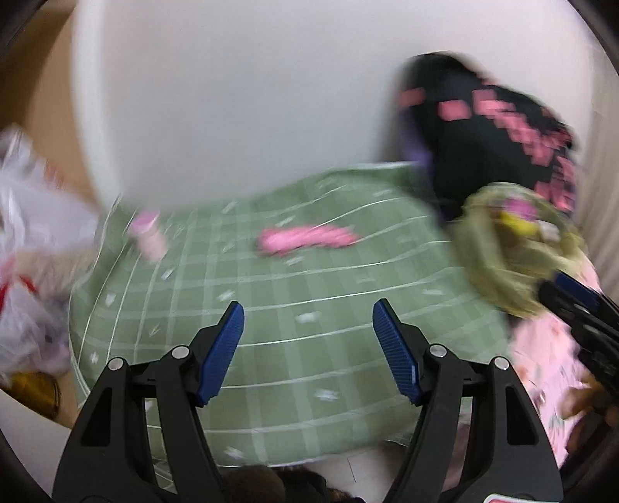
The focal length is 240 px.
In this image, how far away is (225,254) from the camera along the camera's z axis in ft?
1.148

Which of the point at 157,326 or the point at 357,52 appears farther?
the point at 357,52

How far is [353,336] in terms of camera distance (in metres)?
0.255

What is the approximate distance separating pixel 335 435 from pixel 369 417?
0.038 m

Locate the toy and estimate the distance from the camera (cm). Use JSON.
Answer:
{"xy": [306, 238], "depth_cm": 36.6}

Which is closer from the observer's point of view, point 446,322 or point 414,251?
point 446,322

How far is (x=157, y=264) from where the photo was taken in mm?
322

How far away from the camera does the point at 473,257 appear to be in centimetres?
28.4

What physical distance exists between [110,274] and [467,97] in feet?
2.279

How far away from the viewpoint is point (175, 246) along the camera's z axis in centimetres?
35.5

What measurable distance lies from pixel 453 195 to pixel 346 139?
22.6 cm

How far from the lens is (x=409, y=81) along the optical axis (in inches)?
12.11

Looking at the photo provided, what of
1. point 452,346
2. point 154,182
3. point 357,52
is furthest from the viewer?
point 154,182

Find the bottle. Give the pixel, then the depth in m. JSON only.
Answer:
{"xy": [149, 236], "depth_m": 0.315}

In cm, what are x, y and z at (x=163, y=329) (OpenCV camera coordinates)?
(-17.6, 10.0, 24.3)

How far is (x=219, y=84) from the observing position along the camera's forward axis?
11.46 inches

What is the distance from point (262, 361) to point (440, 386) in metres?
0.210

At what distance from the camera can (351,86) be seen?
34.2cm

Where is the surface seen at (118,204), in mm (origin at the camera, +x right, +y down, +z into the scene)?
(-335, -78, 321)
